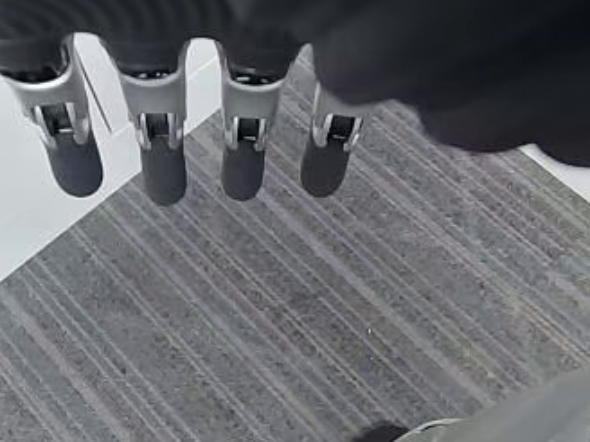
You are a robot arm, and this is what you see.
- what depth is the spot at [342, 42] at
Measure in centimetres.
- 6.5 centimetres
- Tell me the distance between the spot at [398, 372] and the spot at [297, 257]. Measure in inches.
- 6.3 inches
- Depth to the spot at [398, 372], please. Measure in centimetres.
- 56.2 centimetres
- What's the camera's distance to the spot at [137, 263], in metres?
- 0.587 metres
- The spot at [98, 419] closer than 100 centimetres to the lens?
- yes
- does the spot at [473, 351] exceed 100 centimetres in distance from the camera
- no
